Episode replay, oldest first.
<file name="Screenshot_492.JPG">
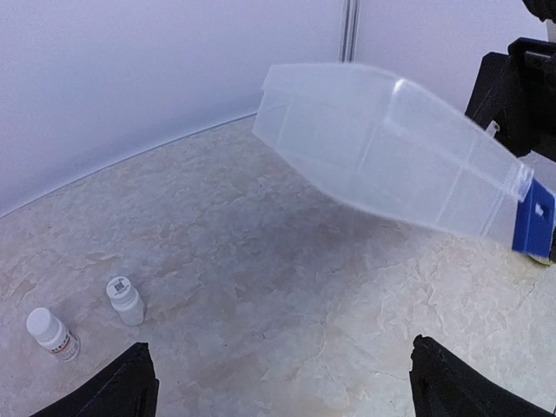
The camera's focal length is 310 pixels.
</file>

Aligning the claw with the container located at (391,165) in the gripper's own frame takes 0.02 m to the right and 0.07 m up.
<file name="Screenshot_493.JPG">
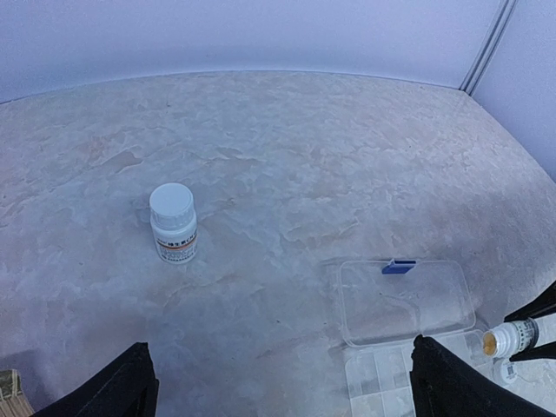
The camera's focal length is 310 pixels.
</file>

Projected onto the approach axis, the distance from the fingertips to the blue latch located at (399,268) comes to 0.14 m.
